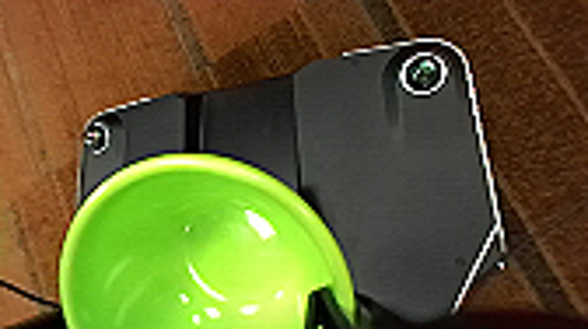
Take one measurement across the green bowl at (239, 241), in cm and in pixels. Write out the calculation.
True size ≈ 11.3 cm
Opposite edges: (68, 241), (334, 241)
Apparent size = 334 - 68 = 266 px
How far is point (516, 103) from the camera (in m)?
0.617
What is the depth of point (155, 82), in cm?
86.5
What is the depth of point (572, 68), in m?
0.594
